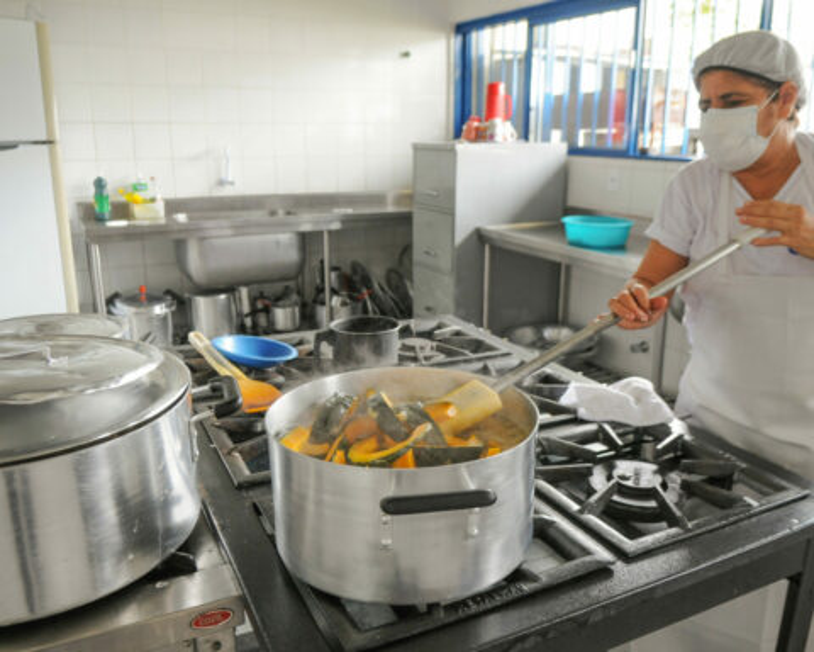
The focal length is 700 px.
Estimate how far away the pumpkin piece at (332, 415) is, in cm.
87.1
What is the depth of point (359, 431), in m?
0.838
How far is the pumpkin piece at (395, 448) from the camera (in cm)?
78.8
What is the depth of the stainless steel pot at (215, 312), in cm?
405.9
